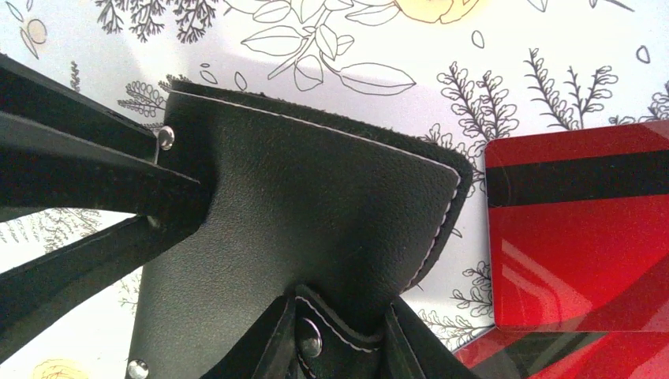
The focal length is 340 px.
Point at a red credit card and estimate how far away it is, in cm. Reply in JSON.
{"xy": [577, 183], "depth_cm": 8.6}
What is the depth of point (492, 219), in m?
0.092
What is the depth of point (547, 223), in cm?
8.9
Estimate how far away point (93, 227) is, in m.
0.119
